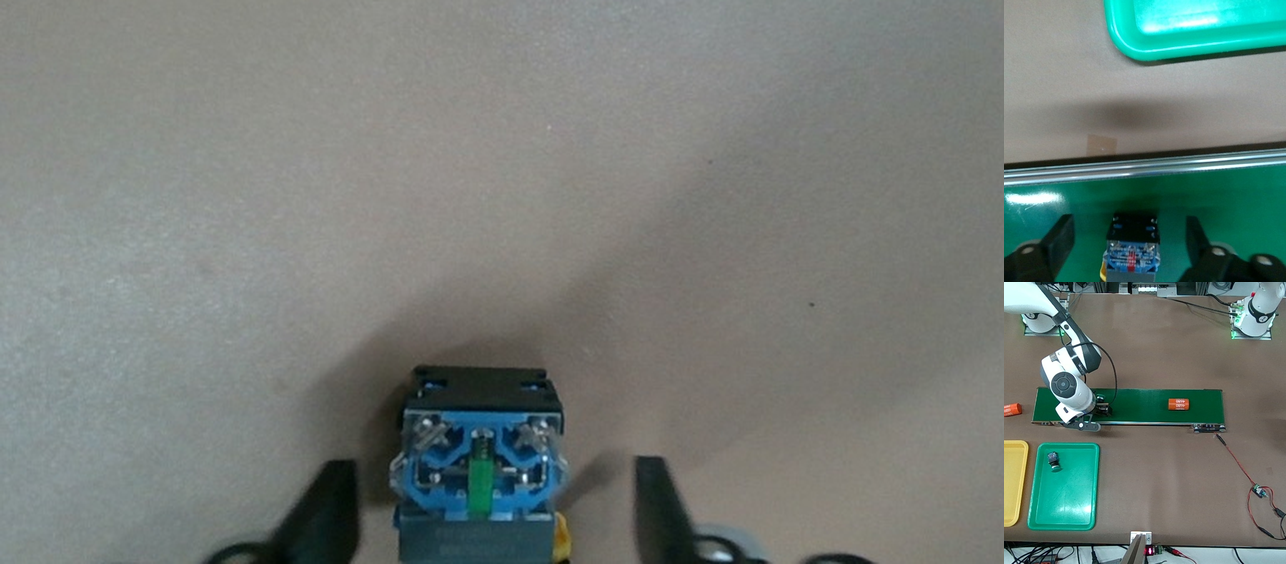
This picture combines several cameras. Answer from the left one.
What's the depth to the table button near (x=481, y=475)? 130 mm
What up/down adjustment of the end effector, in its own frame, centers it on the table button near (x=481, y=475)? up by 18 mm
